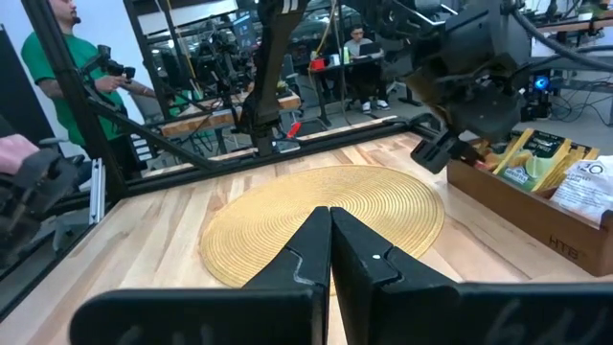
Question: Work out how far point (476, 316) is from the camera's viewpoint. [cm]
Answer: 3.6

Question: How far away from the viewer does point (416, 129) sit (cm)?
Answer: 75.9

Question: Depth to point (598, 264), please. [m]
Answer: 0.271

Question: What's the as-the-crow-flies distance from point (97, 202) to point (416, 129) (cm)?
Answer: 74.6

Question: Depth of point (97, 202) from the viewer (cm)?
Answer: 66.5

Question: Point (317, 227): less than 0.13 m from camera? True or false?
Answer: true

